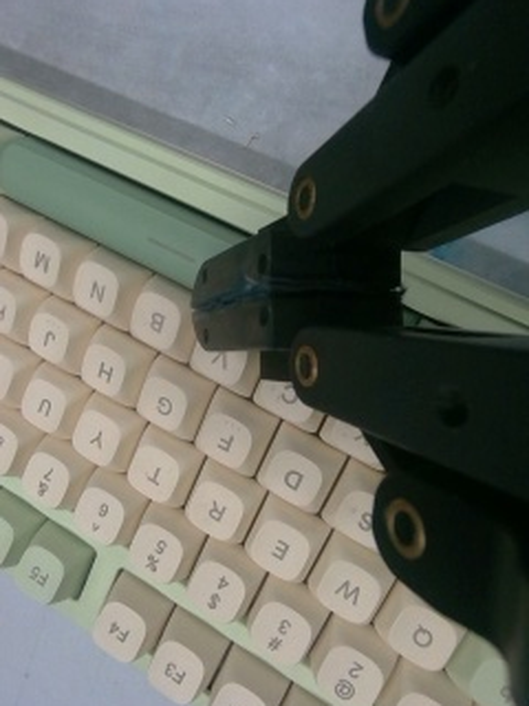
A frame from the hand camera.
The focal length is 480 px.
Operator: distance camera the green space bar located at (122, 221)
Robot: Depth: 4.6 inches.
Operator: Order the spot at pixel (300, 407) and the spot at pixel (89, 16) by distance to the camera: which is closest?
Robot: The spot at pixel (300, 407), by the look of it.
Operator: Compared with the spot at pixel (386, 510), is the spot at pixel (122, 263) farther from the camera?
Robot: yep
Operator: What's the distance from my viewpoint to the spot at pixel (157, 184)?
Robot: Close to 4.7 inches.
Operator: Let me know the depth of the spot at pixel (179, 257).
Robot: Estimated at 4.5 inches.
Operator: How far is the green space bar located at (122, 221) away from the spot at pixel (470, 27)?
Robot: Just about 3.5 inches.
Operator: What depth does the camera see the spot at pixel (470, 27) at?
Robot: Roughly 1.9 inches from the viewpoint.
